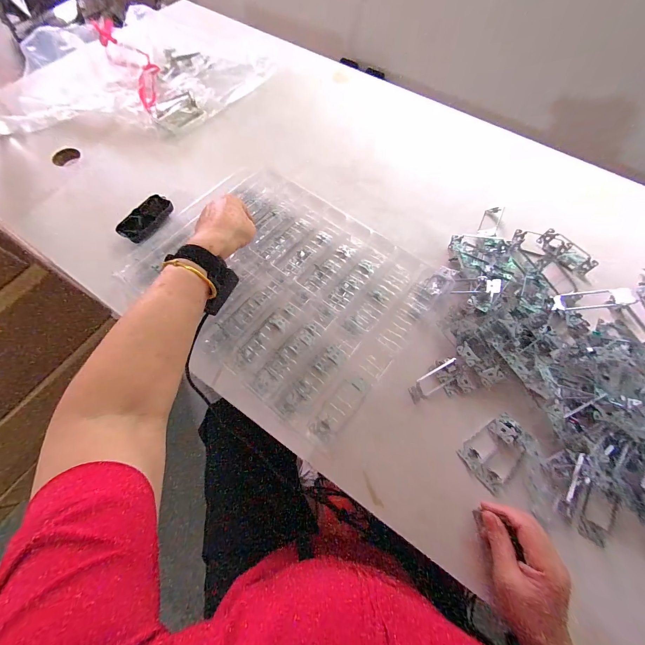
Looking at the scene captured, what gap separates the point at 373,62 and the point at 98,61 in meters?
1.305

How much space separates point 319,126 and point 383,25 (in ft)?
3.830

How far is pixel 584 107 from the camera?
1.326m

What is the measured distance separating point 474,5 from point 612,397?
164.3cm

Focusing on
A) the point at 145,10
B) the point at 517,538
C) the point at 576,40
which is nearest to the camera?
the point at 517,538

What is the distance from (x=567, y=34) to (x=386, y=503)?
1811 millimetres

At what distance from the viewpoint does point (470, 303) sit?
470mm

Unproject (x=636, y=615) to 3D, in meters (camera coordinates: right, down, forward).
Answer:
(0.383, 0.357, 0.341)

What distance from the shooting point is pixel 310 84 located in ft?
2.497

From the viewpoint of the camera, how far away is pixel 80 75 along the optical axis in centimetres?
71.5

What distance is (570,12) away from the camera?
3.369ft

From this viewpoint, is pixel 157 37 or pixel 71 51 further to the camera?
pixel 157 37

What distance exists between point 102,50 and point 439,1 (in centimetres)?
135.8

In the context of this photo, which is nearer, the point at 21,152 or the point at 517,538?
the point at 517,538

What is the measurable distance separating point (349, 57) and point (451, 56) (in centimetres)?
50.5

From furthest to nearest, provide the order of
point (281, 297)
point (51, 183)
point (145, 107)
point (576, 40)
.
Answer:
1. point (576, 40)
2. point (145, 107)
3. point (51, 183)
4. point (281, 297)

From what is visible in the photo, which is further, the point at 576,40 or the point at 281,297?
the point at 576,40

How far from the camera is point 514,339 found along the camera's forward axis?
0.425m

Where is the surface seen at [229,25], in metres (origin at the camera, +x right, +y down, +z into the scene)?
(-0.266, -0.852, 0.802)

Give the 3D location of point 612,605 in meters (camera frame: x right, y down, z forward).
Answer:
(0.358, 0.350, 0.345)

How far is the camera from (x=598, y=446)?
37.9 centimetres

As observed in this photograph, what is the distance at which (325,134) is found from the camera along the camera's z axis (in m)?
0.698

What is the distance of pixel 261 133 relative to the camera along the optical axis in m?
0.693
